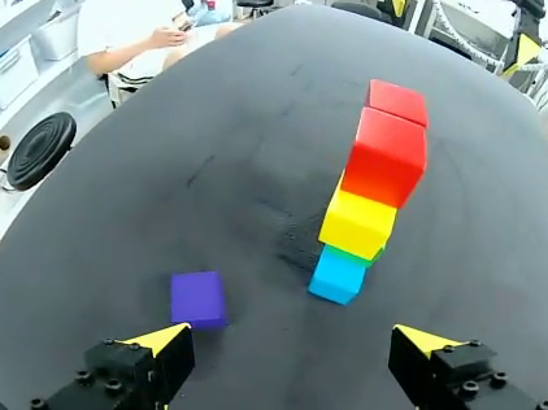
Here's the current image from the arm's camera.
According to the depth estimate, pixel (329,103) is 12 in from the camera.
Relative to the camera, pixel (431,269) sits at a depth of 8 in.
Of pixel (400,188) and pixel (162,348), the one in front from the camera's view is pixel (162,348).
